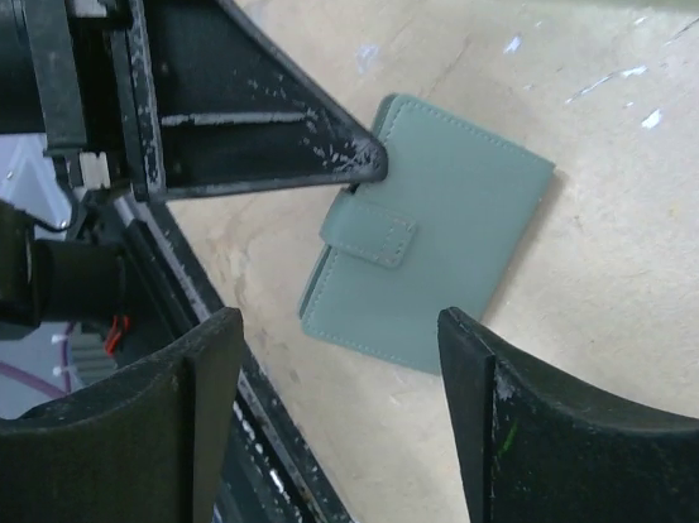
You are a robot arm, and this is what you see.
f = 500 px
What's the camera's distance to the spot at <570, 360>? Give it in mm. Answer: 202
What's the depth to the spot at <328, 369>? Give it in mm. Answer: 277
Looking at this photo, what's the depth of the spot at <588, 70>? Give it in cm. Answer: 21
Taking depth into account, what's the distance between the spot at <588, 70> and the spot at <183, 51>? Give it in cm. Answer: 16
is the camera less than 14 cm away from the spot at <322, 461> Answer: no
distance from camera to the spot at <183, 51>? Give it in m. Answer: 0.15
